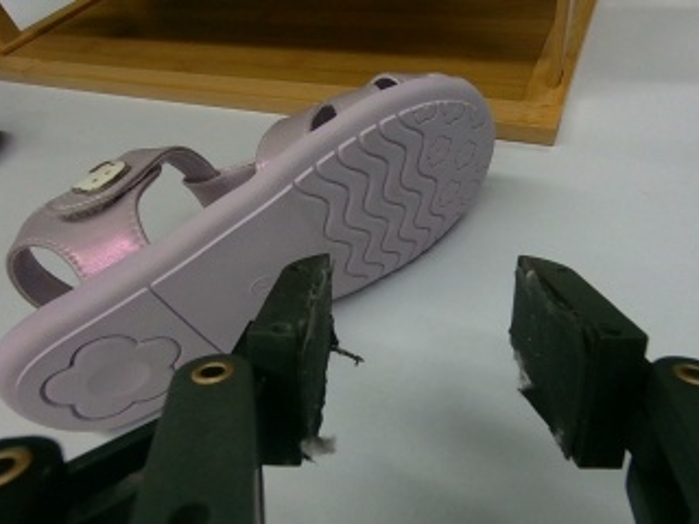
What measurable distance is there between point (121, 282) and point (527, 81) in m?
0.219

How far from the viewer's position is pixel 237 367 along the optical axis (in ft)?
0.234

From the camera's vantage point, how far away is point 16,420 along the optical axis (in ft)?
0.583

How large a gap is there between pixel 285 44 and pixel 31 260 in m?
0.232

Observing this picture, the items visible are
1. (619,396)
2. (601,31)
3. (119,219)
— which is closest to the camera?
(619,396)

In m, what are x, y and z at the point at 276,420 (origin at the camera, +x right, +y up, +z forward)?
(-0.011, -0.025, 0.075)

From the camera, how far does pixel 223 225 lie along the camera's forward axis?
136mm

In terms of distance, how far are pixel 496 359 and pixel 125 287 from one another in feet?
0.375

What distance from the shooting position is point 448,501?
5.13 inches

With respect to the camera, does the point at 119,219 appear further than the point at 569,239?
No

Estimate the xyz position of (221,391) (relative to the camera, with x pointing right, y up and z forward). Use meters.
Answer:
(-0.017, -0.018, 0.066)

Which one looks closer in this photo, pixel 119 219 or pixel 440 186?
pixel 119 219

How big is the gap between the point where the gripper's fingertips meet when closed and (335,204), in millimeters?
46

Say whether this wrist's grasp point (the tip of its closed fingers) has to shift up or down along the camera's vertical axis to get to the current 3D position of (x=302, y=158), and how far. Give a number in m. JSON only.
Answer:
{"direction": "up", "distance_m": 0.036}

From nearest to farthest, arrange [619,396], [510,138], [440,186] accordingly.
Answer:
[619,396], [440,186], [510,138]

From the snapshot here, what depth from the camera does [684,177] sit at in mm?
188

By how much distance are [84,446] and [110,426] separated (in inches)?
0.58

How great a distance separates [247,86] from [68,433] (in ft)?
0.682

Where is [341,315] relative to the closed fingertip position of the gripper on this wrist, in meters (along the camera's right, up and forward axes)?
(-0.019, -0.014, 0.067)

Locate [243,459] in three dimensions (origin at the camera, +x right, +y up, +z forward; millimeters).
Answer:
(-12, -22, 54)

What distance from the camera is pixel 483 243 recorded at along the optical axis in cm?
18.7

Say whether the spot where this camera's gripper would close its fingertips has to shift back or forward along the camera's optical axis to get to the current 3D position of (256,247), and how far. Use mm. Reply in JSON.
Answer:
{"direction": "forward", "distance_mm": 30}

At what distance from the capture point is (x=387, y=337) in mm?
168

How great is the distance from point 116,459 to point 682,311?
166mm

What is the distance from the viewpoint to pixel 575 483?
0.126m

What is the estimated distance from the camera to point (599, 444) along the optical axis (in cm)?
7.1
